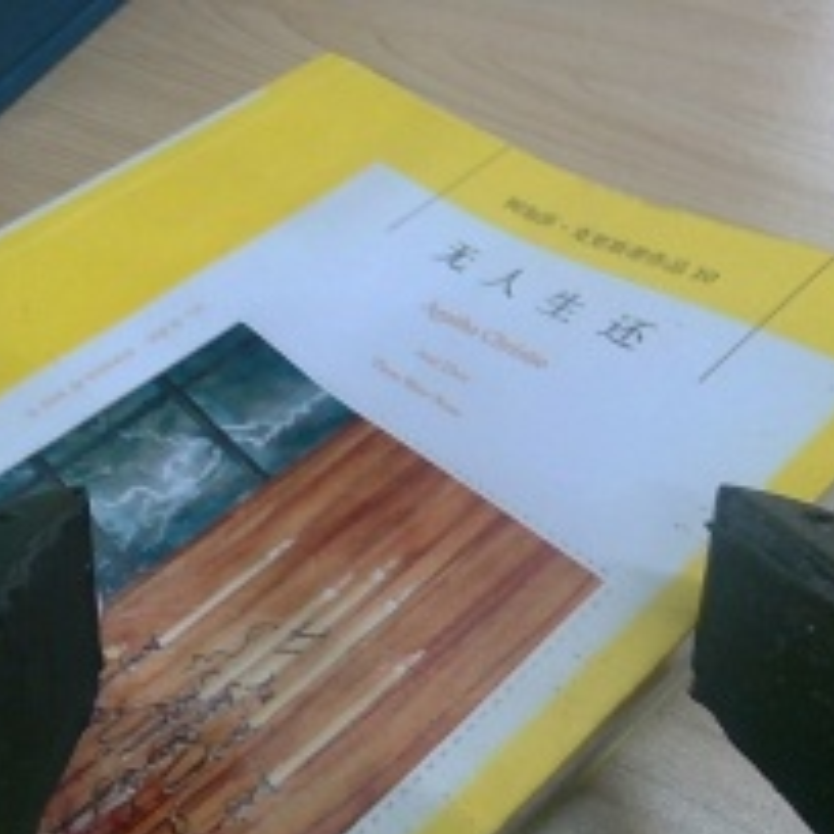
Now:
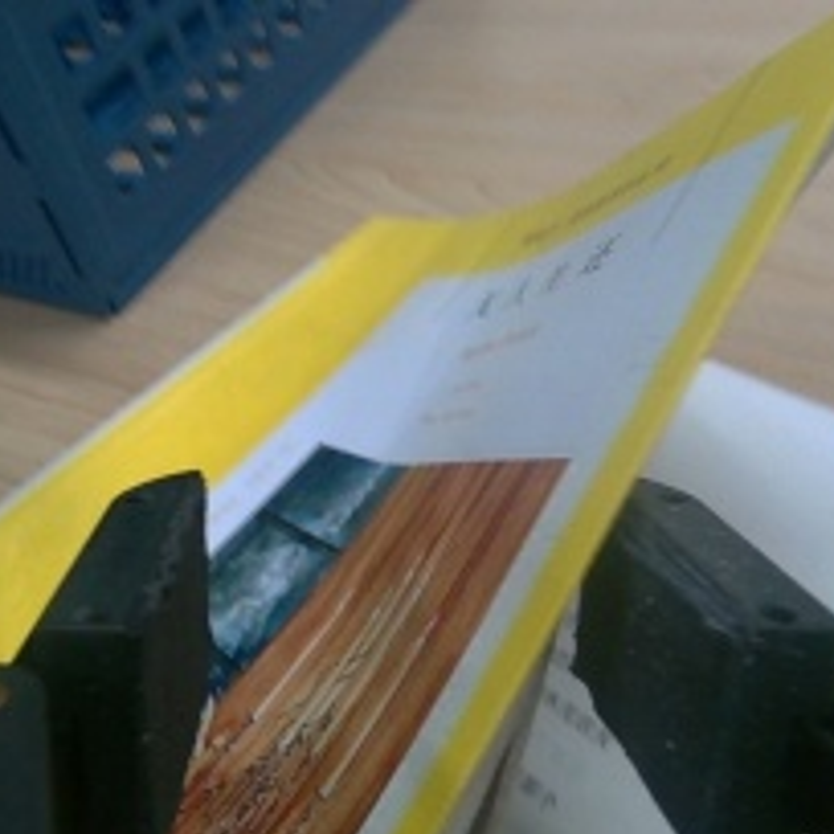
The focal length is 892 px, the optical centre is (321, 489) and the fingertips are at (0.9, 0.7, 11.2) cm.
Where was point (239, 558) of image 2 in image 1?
[134, 429]
